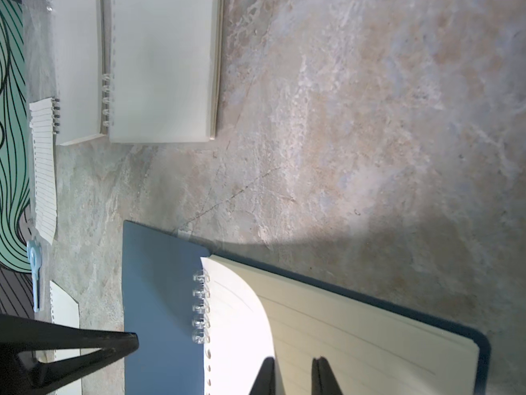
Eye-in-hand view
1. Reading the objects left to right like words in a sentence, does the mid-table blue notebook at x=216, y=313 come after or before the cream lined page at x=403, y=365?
Before
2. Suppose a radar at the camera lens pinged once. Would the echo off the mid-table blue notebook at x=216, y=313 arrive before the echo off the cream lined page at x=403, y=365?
No
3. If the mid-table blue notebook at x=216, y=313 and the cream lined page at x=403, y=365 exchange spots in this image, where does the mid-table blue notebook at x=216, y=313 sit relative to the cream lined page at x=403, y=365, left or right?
Right
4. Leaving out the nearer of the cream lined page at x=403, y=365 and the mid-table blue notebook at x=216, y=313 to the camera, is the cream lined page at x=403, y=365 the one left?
No
